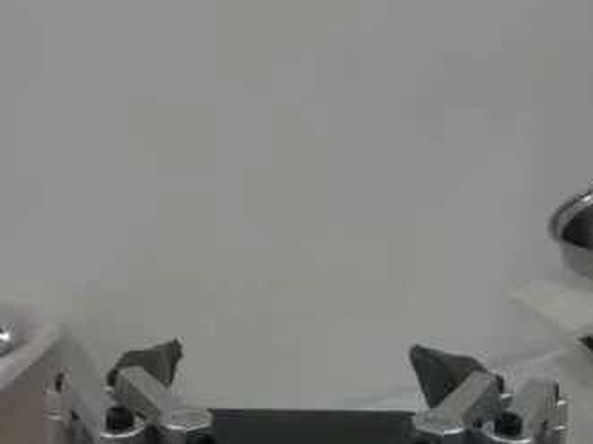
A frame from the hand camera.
In the real scene, the surface at (x=60, y=231) and the surface at (x=500, y=239) are separated by 53.1 cm, point to point.
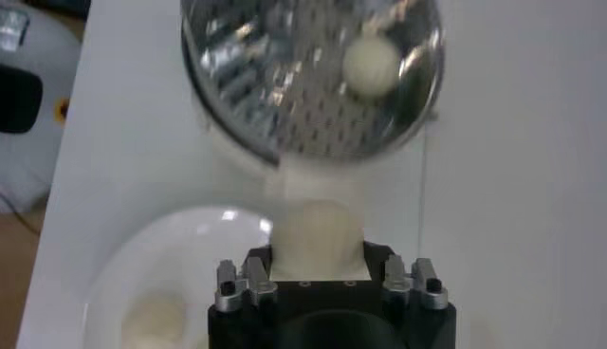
In the real scene, the surface at (x=583, y=249) and the surface at (x=88, y=132) are separated by 99.7 cm, point to point.
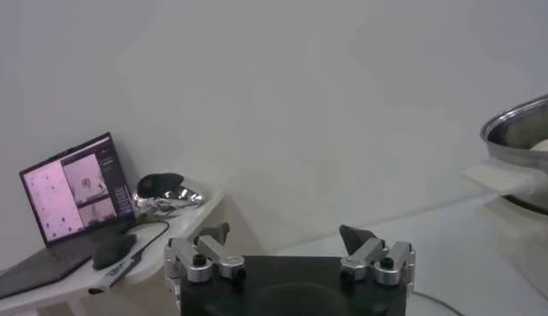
In the real scene, the surface at (x=125, y=149) and the surface at (x=124, y=170) are separated by 6.3 cm, point to point.
